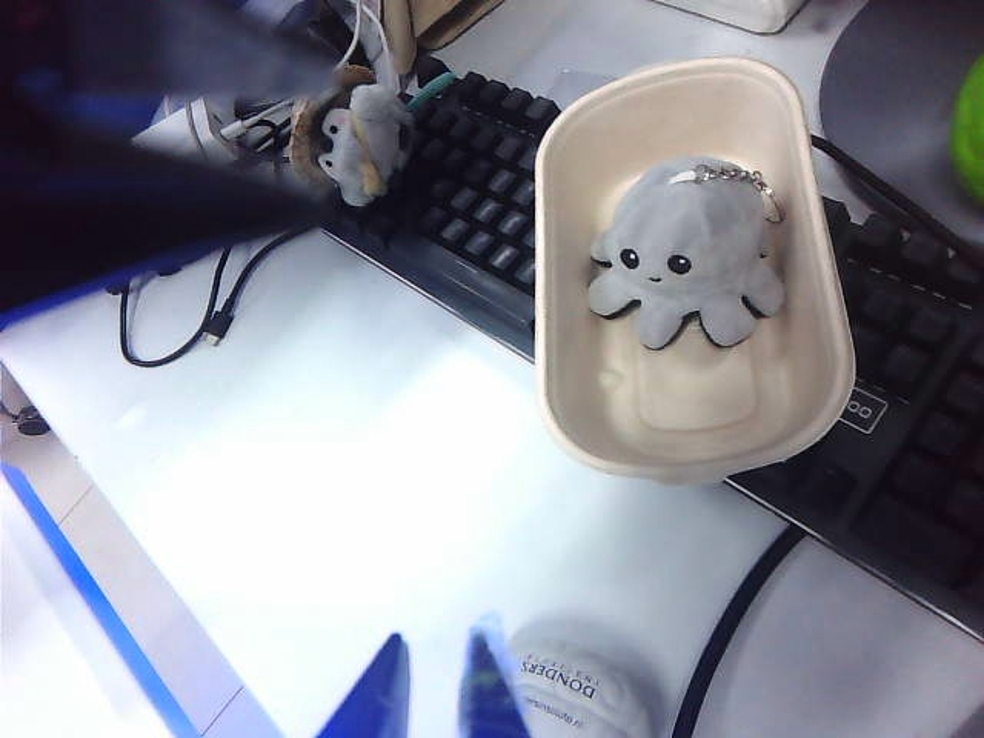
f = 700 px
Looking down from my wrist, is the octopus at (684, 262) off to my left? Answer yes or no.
no
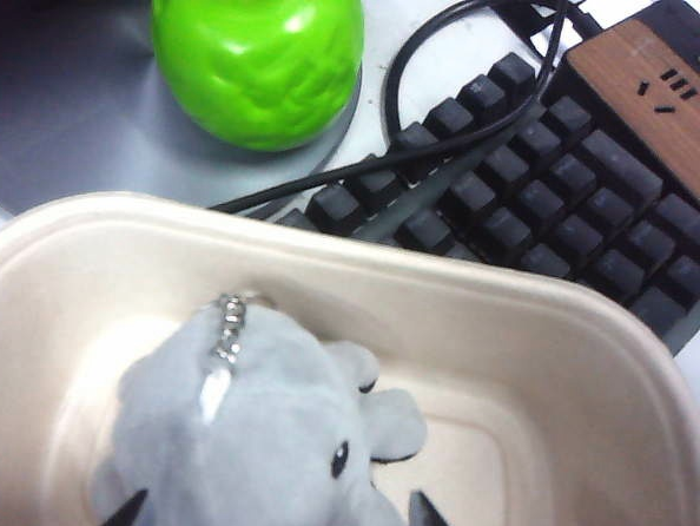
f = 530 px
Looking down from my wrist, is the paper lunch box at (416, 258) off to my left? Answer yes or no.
no
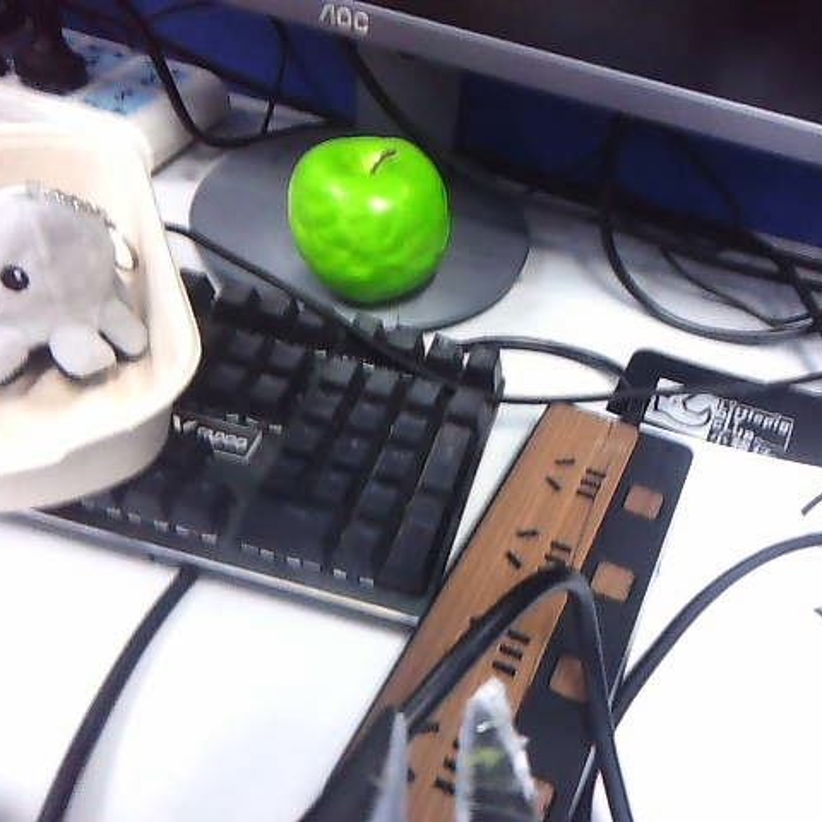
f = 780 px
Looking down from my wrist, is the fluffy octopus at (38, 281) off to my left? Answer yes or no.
yes
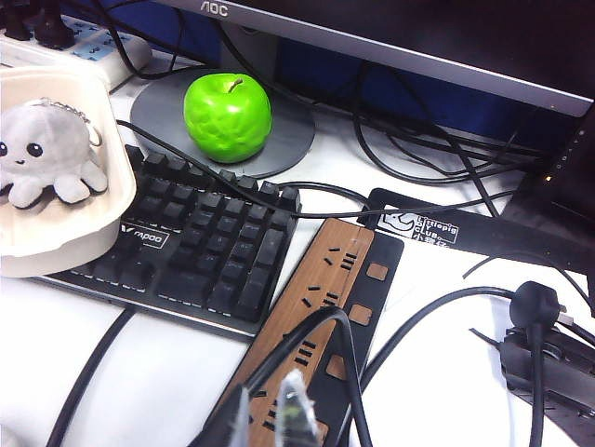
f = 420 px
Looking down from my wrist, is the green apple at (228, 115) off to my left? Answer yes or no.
yes
